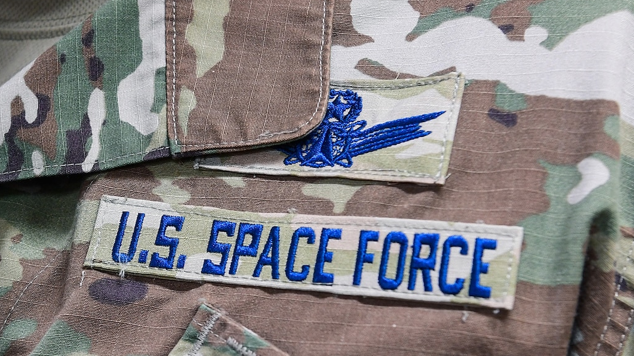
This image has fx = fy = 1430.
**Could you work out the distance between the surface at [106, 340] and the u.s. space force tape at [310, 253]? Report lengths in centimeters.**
roughly 6.7 centimeters

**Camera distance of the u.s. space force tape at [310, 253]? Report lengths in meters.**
roughly 0.412 meters

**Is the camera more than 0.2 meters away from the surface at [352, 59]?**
yes

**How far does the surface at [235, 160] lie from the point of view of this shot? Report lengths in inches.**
roughly 16.8 inches

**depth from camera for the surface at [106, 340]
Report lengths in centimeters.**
roughly 42.5 centimeters

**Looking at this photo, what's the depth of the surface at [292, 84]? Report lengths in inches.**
roughly 16.8 inches

